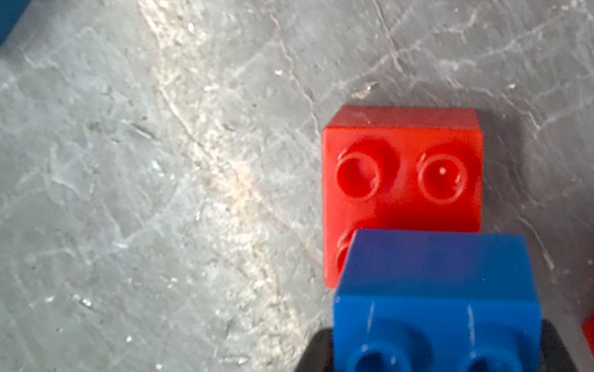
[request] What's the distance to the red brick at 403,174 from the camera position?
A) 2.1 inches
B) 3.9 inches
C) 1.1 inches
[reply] B)
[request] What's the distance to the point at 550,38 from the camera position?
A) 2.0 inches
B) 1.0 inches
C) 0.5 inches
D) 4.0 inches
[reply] D)
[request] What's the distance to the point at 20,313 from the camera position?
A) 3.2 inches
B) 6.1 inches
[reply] B)
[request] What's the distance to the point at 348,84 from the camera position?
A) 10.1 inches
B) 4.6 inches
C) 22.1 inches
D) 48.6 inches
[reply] B)
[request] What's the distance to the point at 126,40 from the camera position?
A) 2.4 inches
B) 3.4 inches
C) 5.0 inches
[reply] C)
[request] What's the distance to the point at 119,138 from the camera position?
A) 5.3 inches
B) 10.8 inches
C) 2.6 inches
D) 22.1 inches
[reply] A)
